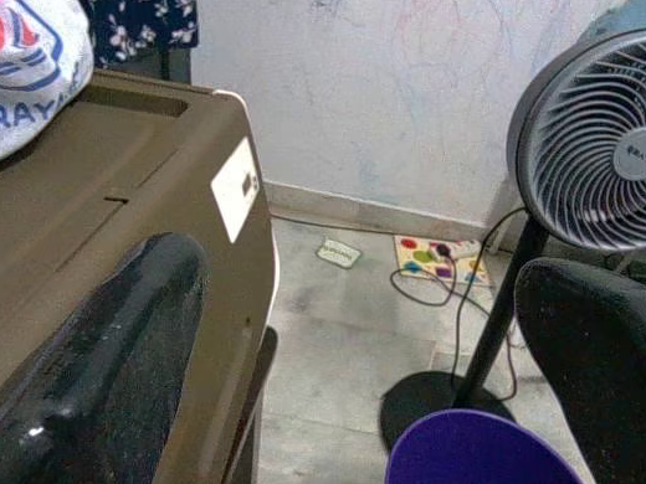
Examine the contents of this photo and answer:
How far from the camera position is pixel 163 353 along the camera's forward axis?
0.256 ft

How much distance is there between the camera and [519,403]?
108.0 cm

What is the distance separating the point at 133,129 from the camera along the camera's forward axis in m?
0.37

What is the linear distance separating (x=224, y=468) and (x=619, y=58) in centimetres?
54.9

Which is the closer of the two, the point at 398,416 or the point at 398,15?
the point at 398,416

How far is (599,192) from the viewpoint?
0.59 metres

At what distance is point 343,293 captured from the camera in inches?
51.04

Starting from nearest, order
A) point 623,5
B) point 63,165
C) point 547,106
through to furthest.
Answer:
point 63,165
point 547,106
point 623,5

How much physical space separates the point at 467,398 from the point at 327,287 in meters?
0.49

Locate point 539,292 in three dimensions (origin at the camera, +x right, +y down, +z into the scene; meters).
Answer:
(0.041, 0.010, 0.095)

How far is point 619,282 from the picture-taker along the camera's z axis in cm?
8.0

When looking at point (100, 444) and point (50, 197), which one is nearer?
point (100, 444)

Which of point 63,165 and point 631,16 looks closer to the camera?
point 63,165

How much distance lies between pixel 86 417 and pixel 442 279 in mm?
1384

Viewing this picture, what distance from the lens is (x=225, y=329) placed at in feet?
1.16

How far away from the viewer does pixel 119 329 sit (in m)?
0.07

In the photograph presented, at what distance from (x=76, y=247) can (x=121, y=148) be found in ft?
0.42

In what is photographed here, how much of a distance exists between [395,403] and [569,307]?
98.7 cm

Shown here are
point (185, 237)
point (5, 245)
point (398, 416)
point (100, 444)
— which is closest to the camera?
point (100, 444)

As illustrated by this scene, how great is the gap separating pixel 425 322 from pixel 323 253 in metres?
0.34

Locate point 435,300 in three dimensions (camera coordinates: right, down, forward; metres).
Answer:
(0.294, 0.154, 1.316)

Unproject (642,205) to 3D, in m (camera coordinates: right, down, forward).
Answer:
(0.381, -0.044, 0.589)

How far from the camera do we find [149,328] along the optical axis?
7.1cm
